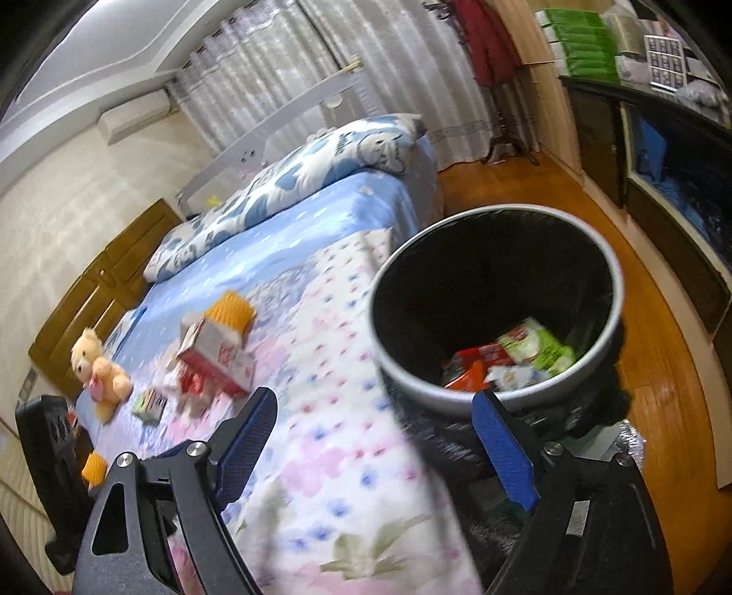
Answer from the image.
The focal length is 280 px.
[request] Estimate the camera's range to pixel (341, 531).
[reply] about 141 millimeters
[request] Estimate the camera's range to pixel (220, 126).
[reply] about 1985 millimeters
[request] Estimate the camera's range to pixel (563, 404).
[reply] about 118 millimeters
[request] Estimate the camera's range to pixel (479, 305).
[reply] about 310 millimeters
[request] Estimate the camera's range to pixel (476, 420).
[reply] about 107 millimeters
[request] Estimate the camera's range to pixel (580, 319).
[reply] about 209 millimeters
